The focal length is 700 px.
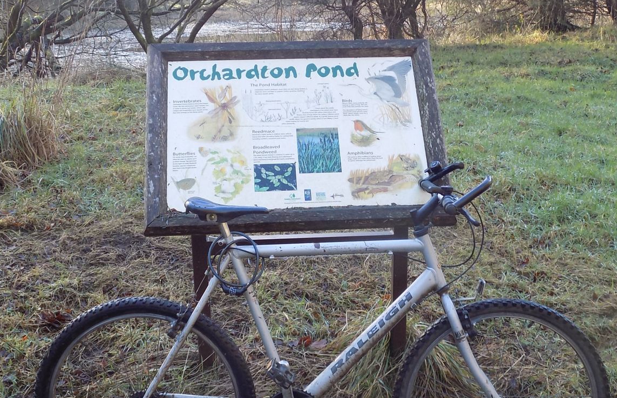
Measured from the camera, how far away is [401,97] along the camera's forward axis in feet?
10.2

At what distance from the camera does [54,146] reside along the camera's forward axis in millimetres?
5980

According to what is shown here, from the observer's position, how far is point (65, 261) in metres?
4.44

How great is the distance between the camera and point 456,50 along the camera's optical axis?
39.6 feet

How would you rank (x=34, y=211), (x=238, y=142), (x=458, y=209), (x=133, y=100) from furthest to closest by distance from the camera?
(x=133, y=100) > (x=34, y=211) > (x=238, y=142) > (x=458, y=209)

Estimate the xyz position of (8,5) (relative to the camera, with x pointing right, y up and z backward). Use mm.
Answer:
(-4763, 3070, -11167)

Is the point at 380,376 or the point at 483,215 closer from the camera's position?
the point at 380,376

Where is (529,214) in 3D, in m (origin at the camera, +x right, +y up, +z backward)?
(1.63, -0.11, -5.08)

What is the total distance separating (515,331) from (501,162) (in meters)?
3.18

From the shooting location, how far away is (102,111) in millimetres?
7631

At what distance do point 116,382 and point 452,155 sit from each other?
3.91 m

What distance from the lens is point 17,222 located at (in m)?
4.84

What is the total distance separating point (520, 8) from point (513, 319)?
12.6 metres

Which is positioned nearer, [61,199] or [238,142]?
[238,142]

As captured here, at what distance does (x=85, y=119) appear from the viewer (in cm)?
725

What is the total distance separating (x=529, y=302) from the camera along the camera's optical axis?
248 cm

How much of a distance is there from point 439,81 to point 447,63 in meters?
1.53

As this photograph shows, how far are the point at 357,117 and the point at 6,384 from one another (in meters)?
2.08

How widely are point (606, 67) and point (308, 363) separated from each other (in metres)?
8.23

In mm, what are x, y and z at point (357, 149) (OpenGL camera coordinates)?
(213, 213, -3004)

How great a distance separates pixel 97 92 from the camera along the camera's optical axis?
8605mm

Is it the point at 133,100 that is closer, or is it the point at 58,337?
the point at 58,337

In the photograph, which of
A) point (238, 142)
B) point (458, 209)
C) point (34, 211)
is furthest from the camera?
point (34, 211)
